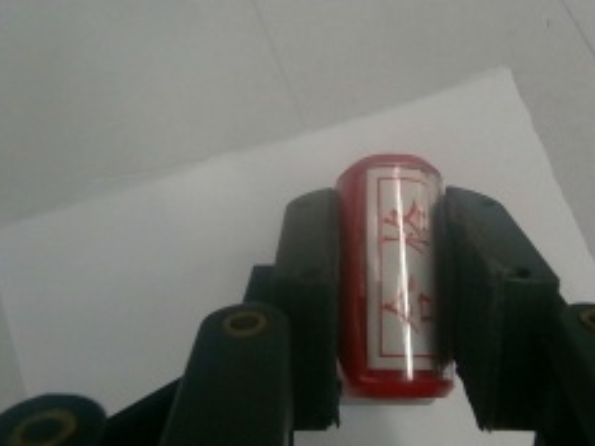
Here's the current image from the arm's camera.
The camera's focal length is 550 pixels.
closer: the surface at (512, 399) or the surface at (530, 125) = the surface at (512, 399)
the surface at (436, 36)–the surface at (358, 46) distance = 2.4 cm
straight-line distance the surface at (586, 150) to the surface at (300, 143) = 8.1 cm
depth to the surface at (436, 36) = 16.1 cm
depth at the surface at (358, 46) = 16.0 cm
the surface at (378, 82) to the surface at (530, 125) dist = 4.5 cm
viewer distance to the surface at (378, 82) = 15.7 cm
